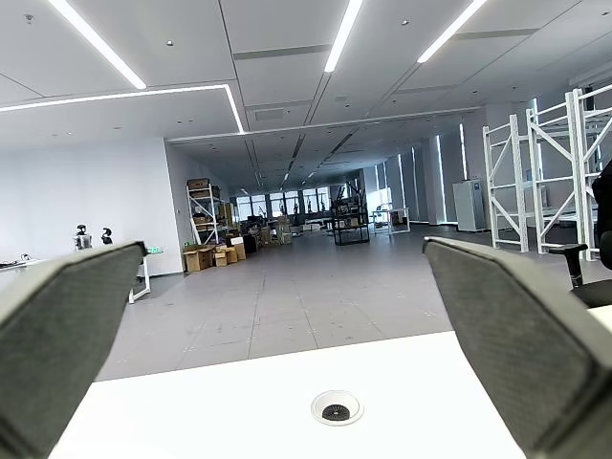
The point at (494, 401) sits 2.5 inches from the camera.
The depth of the point at (447, 275) is 3.1 inches.
In this image, the depth of the point at (348, 422) is roughly 12.1 inches.
In camera coordinates, the point at (77, 268) has a depth of 2.4 inches.
Measured in 3D, the distance from the point at (185, 400) to the point at (348, 422) is 8.5 inches.
Measured from the camera, the point at (185, 400) is 15.0 inches away.
